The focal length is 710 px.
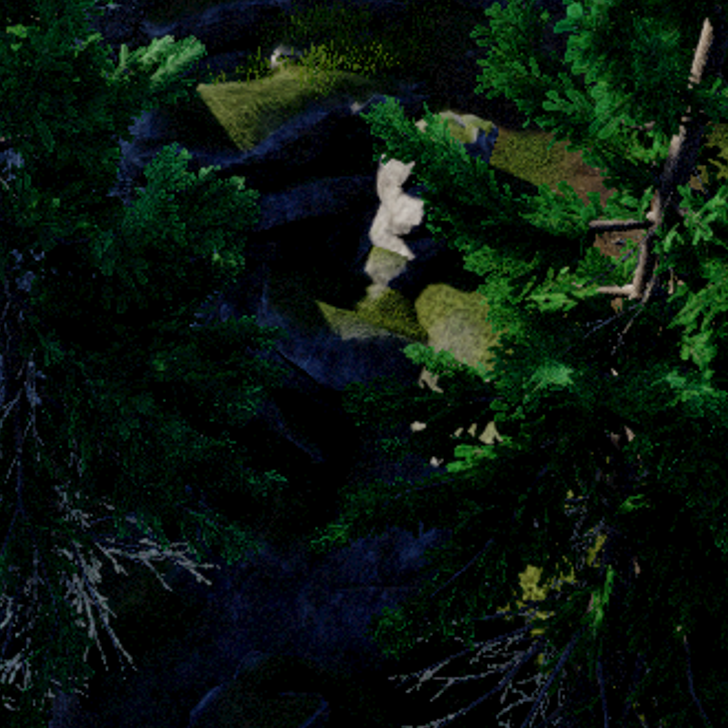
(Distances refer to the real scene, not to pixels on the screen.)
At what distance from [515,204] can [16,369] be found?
552cm

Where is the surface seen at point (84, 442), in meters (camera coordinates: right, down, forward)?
(-2.52, 0.68, 6.37)

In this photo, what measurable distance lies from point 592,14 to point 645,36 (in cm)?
32

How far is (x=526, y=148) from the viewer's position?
15.9 m

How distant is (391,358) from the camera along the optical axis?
1262cm

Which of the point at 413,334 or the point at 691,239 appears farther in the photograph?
the point at 413,334

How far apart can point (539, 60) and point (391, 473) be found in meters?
7.95

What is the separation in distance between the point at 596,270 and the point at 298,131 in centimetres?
1013

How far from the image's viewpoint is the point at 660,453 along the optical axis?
14.2 feet

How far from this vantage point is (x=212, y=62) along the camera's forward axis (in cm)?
1895

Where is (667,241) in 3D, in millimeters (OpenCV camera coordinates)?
(1963, -818, 4611)

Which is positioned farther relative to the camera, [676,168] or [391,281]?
[391,281]

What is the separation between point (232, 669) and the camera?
1106 cm

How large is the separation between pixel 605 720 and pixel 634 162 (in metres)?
4.31

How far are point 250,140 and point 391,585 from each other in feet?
28.6

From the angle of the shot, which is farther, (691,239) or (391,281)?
(391,281)

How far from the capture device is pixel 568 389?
368 centimetres

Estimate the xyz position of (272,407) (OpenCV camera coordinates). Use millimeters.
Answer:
(-1828, 778, 14013)

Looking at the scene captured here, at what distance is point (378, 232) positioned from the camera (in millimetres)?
13815

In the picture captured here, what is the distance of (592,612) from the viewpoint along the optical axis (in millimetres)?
6047

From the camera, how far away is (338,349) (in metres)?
12.4
